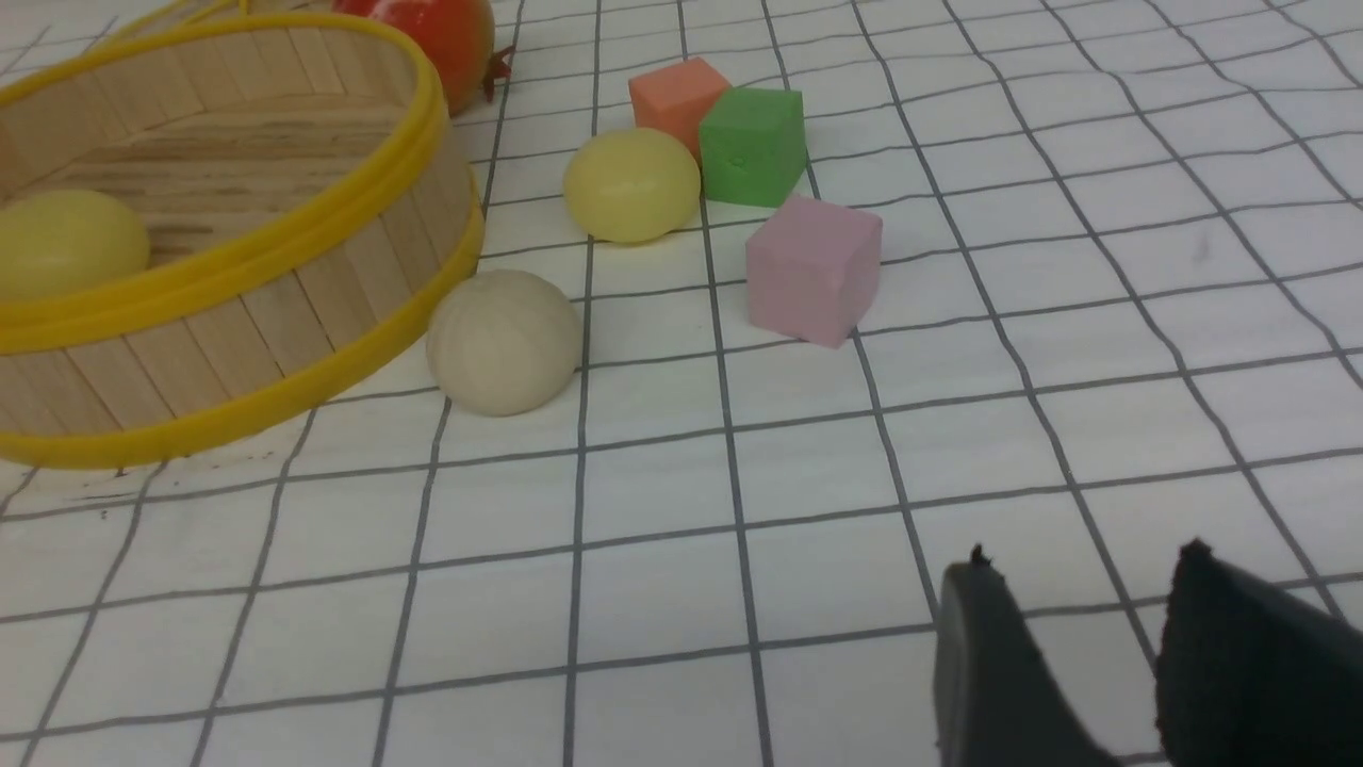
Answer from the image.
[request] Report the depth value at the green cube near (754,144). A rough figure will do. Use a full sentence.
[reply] Along the camera's viewing axis, the green cube near (754,144) is 38 cm out.
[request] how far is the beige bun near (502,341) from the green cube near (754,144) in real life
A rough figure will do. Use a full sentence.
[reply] The distance separating the green cube near (754,144) and the beige bun near (502,341) is roughly 14 cm.
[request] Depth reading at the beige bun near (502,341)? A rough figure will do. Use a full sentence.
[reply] The beige bun near (502,341) lies at roughly 31 cm from the camera.
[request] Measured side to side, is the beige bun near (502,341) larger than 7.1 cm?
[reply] no
